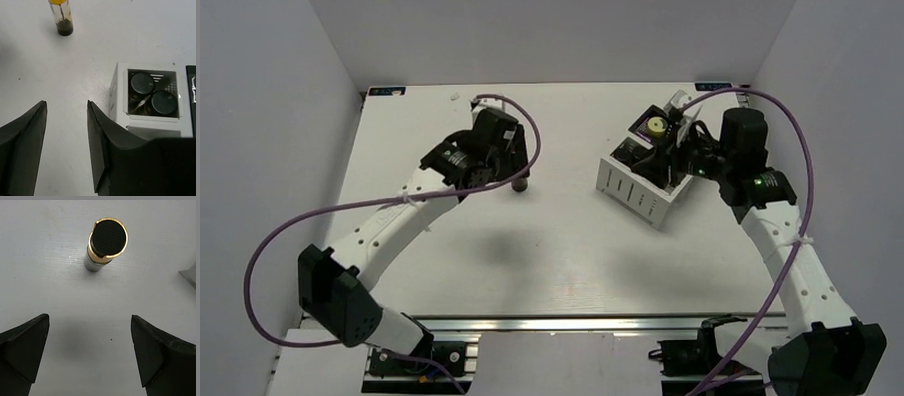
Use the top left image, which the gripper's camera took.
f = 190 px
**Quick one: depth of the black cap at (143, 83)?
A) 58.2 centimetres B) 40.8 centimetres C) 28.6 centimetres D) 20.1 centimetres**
C) 28.6 centimetres

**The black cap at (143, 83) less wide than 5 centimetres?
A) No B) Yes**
B) Yes

